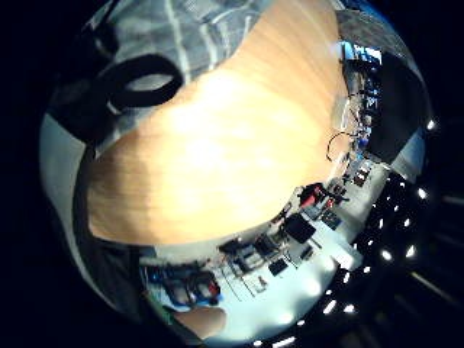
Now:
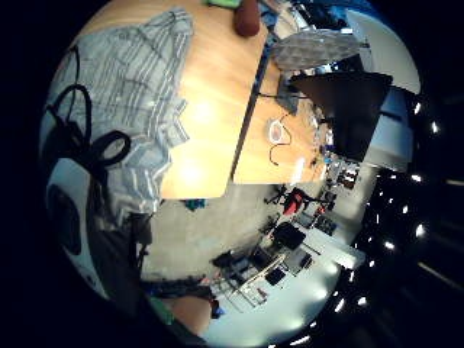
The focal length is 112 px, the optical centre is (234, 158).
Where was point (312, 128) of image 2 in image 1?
[354, 118]
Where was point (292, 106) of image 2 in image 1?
[351, 88]
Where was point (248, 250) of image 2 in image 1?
[255, 236]
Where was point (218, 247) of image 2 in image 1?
[228, 234]
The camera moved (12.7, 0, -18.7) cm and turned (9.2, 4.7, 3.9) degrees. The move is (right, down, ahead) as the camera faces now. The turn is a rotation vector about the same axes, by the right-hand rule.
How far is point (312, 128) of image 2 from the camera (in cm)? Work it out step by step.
Match in image 1: (354, 118)
Lens distortion: too large to triangulate
Estimated depth ≈ 77.1 cm
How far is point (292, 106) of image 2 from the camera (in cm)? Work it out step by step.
Match in image 1: (351, 88)
Lens distortion: too large to triangulate
Estimated depth ≈ 51.8 cm
